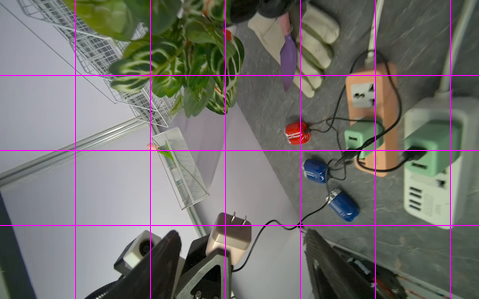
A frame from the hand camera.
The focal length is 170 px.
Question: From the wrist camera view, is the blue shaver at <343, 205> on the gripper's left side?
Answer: no

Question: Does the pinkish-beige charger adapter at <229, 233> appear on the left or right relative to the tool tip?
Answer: left

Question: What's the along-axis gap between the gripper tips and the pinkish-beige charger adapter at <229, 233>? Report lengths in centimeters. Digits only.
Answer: 5.6

